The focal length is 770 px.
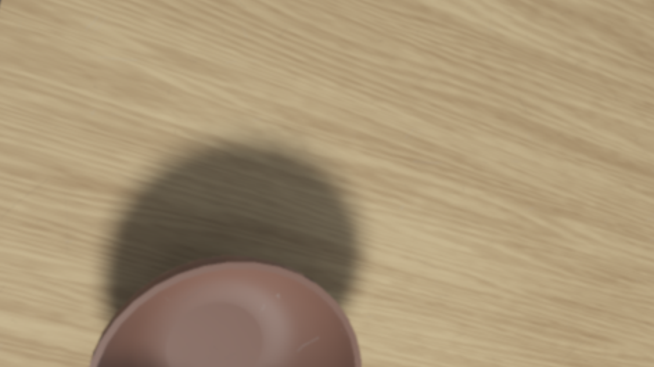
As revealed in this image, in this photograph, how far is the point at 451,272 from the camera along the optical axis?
399 mm

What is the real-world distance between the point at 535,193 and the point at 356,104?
110 millimetres

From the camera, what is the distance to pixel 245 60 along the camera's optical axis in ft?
1.10

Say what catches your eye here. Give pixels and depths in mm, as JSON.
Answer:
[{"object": "bowl", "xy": [226, 355], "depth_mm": 371}]

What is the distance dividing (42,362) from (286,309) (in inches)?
4.52

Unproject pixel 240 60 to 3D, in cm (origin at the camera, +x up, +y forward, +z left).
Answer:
(5.4, 33.5, 3.8)

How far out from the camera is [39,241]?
333 millimetres

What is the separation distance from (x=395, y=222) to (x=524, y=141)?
76 mm

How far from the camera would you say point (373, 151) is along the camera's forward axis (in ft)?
1.20

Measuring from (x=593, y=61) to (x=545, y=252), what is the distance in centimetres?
10.1

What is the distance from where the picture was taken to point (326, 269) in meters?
0.38

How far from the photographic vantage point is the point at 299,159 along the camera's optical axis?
1.170ft

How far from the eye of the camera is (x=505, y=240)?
15.83 inches

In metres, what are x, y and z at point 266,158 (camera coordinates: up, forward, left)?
(0.011, 0.352, 0.028)

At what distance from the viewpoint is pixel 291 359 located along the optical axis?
0.38m
